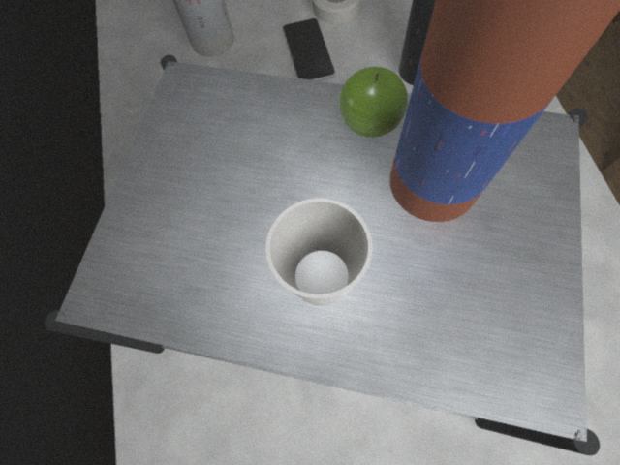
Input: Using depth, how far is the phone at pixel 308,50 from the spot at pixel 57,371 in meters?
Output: About 0.746 m, straight-line.
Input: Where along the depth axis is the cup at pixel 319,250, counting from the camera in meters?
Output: I'd estimate 0.382 m.
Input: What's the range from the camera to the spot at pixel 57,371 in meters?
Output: I'd estimate 0.712 m.
